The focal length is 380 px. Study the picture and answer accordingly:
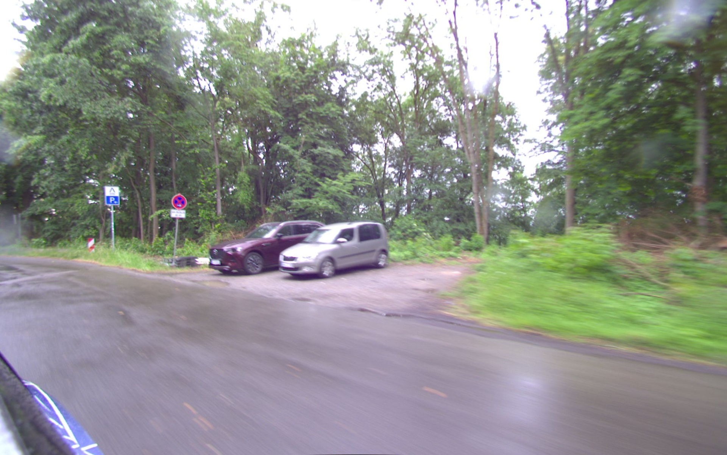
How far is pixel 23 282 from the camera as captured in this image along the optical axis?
1207cm

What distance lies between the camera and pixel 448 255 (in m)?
15.3

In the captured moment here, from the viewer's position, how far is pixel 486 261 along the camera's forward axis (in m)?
13.2

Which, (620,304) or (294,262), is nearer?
(620,304)

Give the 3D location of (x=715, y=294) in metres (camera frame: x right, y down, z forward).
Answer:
(5.86, 1.08, 6.18)

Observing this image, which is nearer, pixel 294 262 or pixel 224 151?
pixel 294 262

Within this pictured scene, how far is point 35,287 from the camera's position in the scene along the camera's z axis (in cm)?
1102

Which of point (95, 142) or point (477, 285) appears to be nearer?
point (477, 285)

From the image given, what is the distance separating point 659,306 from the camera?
694 centimetres

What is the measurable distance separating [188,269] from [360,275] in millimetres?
7788

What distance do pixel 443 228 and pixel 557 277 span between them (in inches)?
674

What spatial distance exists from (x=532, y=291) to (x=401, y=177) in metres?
36.5

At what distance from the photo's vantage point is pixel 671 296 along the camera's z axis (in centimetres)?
782

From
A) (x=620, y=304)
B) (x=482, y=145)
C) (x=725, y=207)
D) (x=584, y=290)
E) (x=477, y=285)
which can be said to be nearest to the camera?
(x=620, y=304)

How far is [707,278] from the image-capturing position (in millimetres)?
7509

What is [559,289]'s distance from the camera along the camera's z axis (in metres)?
6.86

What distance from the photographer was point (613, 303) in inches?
255

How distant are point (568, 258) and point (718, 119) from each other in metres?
12.2

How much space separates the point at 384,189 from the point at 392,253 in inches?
1093

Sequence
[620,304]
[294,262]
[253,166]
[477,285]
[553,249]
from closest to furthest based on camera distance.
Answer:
[620,304], [477,285], [553,249], [294,262], [253,166]

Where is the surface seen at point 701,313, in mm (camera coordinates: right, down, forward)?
(5076, 1245, 5581)

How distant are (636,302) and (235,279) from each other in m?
10.3

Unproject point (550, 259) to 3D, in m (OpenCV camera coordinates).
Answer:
(4.24, 0.70, 8.32)
